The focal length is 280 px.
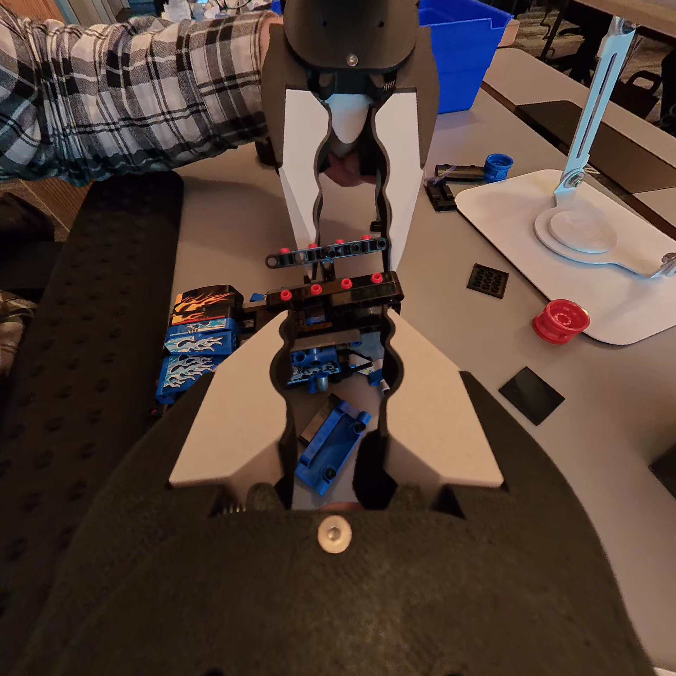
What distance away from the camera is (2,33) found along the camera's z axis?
0.677 feet

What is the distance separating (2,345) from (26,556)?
141 mm

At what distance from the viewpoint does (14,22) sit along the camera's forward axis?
217 mm

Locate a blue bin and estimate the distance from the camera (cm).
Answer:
[461, 55], 38.7 cm

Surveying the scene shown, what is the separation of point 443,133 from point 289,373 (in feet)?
1.564

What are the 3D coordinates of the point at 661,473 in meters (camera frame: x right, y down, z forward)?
(0.198, 0.083, 0.173)

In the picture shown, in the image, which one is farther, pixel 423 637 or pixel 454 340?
pixel 454 340

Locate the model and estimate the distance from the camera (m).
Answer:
(329, 303), 0.148 m

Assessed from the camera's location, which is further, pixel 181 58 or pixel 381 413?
pixel 181 58

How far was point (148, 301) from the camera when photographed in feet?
0.777

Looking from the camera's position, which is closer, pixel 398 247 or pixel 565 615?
pixel 565 615

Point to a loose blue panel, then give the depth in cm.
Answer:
[332, 446], 18.6 cm

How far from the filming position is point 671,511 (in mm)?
168

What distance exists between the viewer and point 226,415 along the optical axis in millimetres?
76

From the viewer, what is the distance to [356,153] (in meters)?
0.205

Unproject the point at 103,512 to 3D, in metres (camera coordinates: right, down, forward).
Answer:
(-0.046, 0.034, 0.056)

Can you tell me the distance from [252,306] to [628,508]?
0.256m

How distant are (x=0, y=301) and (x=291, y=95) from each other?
0.257m

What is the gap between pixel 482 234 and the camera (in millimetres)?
301

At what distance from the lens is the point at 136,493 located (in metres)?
0.059
